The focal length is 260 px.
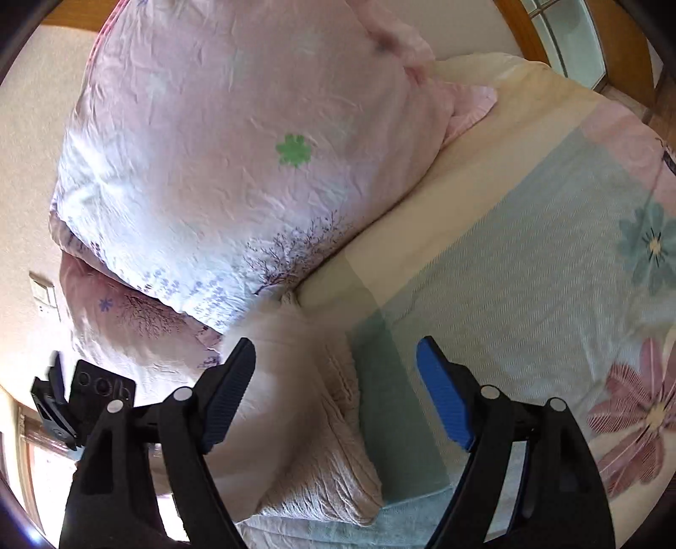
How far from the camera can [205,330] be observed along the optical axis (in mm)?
383

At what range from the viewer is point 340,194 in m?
0.214

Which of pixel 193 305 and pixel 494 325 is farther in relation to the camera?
pixel 193 305

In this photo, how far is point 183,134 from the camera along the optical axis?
149 mm

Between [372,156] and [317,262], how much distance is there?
0.131m

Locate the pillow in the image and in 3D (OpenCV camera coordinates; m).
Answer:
(237, 161), at (-0.075, -0.090, 0.172)

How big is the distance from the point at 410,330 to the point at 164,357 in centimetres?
39.7

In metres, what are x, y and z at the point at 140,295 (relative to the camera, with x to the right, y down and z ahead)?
(-0.328, 0.024, 0.349)

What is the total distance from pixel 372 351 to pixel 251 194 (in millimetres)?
162

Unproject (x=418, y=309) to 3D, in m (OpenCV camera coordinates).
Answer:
(0.061, 0.021, 0.191)

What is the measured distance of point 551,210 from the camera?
13.0 cm

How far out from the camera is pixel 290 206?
0.212 metres

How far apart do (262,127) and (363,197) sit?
0.106 meters

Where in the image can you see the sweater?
[313, 422]

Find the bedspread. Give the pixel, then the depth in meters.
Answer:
(549, 262), 0.126 meters

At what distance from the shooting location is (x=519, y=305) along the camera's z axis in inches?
5.36

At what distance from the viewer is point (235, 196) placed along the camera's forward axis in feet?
0.632

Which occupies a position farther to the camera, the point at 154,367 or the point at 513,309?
the point at 154,367

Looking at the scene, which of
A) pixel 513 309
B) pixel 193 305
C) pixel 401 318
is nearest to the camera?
pixel 513 309

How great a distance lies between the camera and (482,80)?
18.3cm
